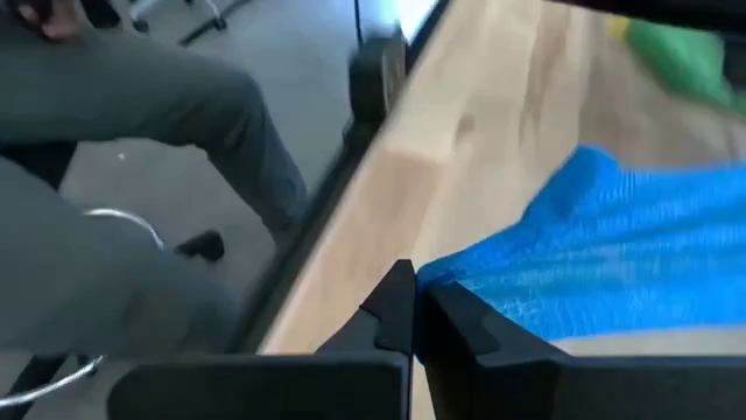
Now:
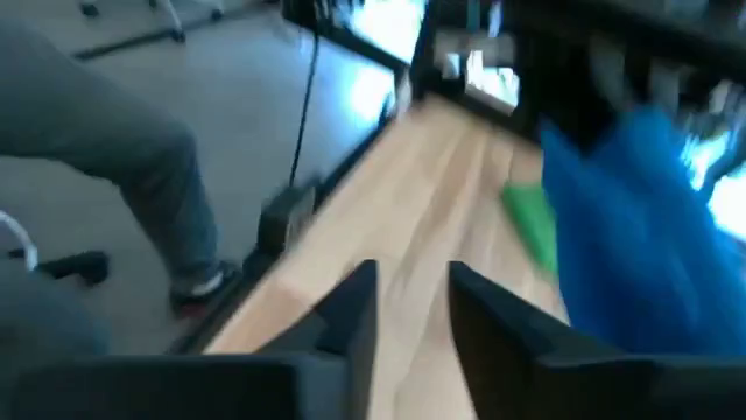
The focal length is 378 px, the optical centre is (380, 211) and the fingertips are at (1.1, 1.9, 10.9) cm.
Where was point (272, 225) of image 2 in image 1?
[366, 81]
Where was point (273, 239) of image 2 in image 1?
[370, 102]
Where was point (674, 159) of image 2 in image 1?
out of view
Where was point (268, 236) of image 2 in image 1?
[363, 99]
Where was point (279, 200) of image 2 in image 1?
[367, 47]
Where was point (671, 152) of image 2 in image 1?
out of view
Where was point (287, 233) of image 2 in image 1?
[385, 93]
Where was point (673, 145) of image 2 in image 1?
out of view
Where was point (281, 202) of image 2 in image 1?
[369, 46]
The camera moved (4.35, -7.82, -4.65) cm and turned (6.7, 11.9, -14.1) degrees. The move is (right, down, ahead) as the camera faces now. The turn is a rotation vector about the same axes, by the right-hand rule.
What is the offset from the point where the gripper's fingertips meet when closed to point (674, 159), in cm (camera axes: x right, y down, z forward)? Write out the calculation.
In image 1: out of view, so can't triangulate
Depth by eye ≈ 13.9 cm
Right of the camera = (x − centre x) × depth ÷ focal length = (674 − 380) × 13.9 ÷ 378 = 10.8 cm
Down from the camera = (y − centre y) × depth ÷ focal length = (159 − 211) × 13.9 ÷ 378 = -1.9 cm
Offset = (right, down, depth) − fingertips = (10.8, -1.9, 13.9) − (1.1, 1.9, 10.9) = (9.7, -3.8, 3.0) cm
Between the fingers? no
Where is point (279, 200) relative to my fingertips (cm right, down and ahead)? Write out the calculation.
In image 1: (367, 47)
Lens distortion: small
Without the rotation = (367, 47) rotated by (-6.7, -11.9, 14.1) degrees = (324, 87)
Disparity in y = 87 − 200 = -113 px
Pixels from centre = 87 − 211 = -124 px
Depth = (focal length × move down − pixels from centre × move ahead) ÷ disparity = (378 × (-7.82) − (-124) × (-4.65)) ÷ (-113) = (-2955.96 − 576.6) ÷ (-113) = -3532.56 ÷ (-113) = 31.3 cm
Right of the camera = (x − centre x) × depth ÷ focal length = (279 − 380) × 31.3 ÷ 378 = -8.4 cm
Down from the camera = (y − centre y) × depth ÷ focal length = (200 − 211) × 31.3 ÷ 378 = -0.9 cm
Offset = (right, down, depth) − fingertips = (-8.4, -0.9, 31.3) − (1.1, 1.9, 10.9) = (-9.5, -2.8, 20.4) cm
Between the fingers? no
